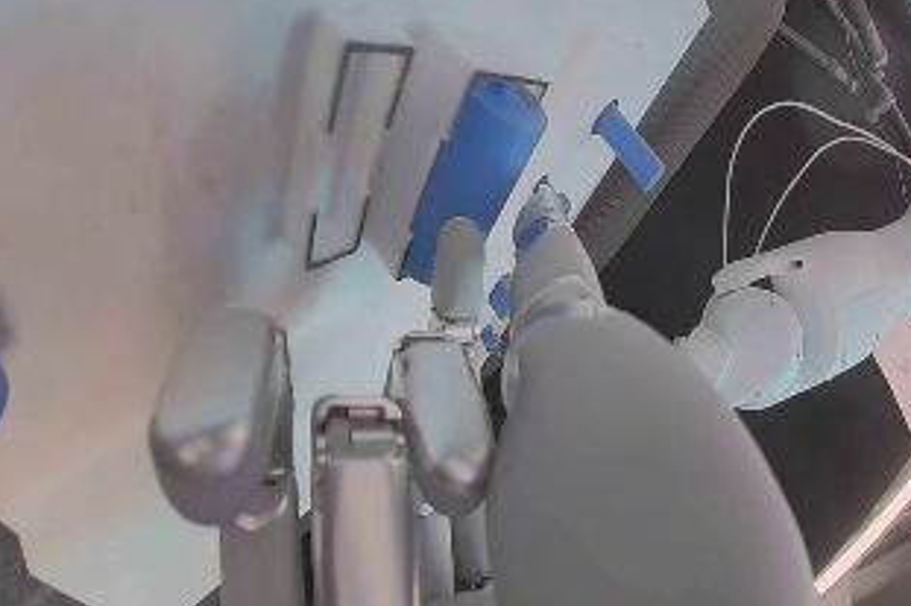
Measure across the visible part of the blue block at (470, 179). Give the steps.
Physical size ≈ 2.5 cm
Edge pixels: (435, 163), (509, 198)
Size in the image = √((509 − 435)² + (198 − 163)²) = 82 px
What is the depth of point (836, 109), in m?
0.506
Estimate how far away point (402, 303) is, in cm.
19.3
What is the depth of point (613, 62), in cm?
18.1
